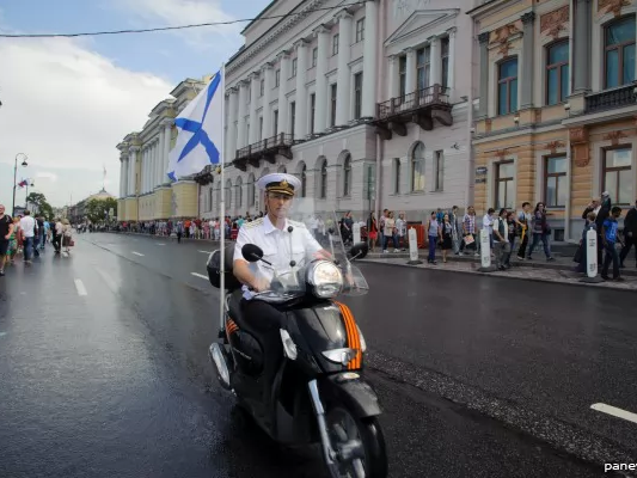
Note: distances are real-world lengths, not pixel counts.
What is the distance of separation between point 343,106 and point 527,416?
3091 centimetres

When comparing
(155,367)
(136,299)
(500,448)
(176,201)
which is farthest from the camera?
(176,201)

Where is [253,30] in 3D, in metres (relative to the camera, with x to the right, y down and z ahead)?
(-5.87, -19.00, 46.75)

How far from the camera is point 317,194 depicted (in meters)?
35.3

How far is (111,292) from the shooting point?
9575 millimetres

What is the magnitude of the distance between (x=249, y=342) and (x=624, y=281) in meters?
11.1

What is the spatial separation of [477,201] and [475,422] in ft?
68.0

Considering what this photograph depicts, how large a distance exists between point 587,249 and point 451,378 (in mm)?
8924

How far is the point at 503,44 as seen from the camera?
2204 centimetres

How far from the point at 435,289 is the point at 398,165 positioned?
1952 centimetres

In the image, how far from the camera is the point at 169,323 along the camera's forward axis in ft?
21.9

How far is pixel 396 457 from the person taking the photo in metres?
2.87

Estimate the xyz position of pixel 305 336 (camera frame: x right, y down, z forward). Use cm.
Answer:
(-6, 48, 254)

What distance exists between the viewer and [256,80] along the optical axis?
45965mm

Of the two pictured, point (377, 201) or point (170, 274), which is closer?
point (170, 274)

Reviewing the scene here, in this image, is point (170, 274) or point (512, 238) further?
point (512, 238)

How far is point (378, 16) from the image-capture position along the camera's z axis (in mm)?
30449

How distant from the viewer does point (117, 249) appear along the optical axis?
25388 mm

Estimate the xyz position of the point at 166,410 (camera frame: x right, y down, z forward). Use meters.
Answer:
(-1.07, 1.21, 3.63)

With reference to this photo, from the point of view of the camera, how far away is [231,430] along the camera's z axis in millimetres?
3271

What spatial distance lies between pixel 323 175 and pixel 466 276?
75.6ft

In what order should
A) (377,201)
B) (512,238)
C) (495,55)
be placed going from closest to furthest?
(512,238) < (495,55) < (377,201)
